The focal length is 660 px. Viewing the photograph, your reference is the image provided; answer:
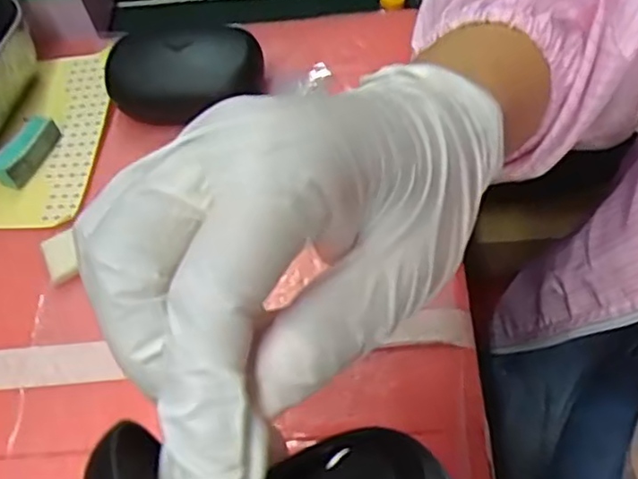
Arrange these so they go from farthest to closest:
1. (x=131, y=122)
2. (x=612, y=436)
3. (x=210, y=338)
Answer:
(x=131, y=122)
(x=612, y=436)
(x=210, y=338)

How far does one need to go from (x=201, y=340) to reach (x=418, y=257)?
58 millimetres

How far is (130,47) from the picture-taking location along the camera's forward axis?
0.365 meters

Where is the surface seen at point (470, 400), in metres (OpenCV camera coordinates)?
(0.065, 0.069, 0.282)

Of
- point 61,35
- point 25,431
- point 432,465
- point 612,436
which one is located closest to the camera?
point 432,465

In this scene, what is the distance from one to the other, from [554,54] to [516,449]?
0.238 meters

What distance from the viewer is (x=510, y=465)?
380 mm

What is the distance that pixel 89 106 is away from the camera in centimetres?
38.3

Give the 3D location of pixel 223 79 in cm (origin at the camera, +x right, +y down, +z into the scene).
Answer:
(-5.2, -8.8, 36.4)

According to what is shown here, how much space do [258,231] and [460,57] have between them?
0.505 feet

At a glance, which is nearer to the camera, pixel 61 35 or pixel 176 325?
pixel 176 325

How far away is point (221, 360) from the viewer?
0.135m

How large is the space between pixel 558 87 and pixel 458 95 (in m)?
0.075

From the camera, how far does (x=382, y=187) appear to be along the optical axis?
15.8 cm

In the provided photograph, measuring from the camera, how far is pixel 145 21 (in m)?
0.457

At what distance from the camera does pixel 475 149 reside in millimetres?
189

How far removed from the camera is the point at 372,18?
41.9cm

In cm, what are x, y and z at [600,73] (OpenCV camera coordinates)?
(10.7, -6.3, 24.8)

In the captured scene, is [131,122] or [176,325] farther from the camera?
[131,122]

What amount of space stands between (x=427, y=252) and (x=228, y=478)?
69mm

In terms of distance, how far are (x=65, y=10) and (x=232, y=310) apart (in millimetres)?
332

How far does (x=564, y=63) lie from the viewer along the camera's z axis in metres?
0.253

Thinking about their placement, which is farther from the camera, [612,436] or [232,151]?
[612,436]
